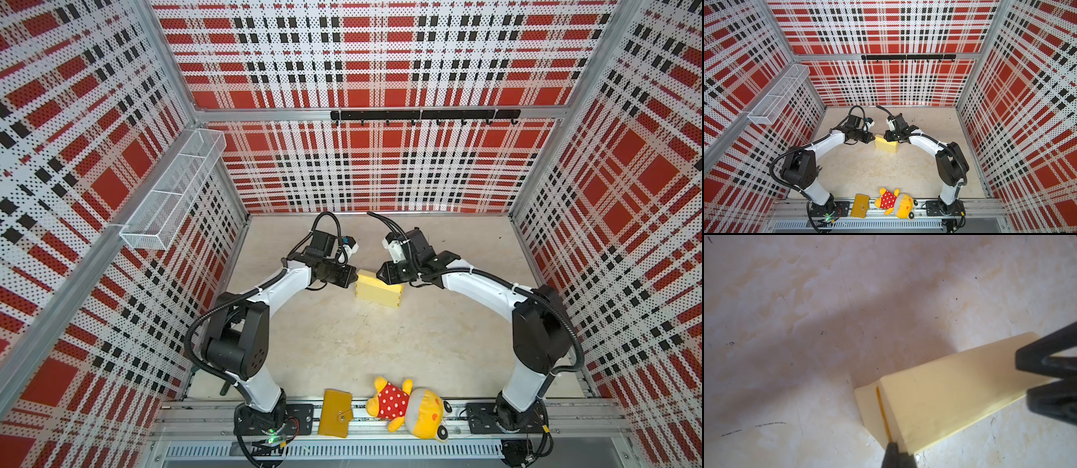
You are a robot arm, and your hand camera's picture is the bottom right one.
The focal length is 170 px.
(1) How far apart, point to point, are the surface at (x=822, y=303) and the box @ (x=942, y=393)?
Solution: approx. 16.0 cm
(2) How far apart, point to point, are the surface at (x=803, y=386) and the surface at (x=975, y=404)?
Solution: approx. 15.8 cm
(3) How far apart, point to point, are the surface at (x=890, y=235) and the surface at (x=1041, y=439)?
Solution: approx. 37.8 cm
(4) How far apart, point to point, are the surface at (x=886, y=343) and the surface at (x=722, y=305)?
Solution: approx. 15.9 cm
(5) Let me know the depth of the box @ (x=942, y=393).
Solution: approx. 9.8 cm
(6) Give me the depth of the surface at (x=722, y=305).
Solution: approx. 16.8 cm
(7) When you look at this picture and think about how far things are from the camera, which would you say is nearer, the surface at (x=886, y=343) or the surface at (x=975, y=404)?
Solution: the surface at (x=975, y=404)
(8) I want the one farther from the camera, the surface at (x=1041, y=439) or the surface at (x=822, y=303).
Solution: the surface at (x=1041, y=439)
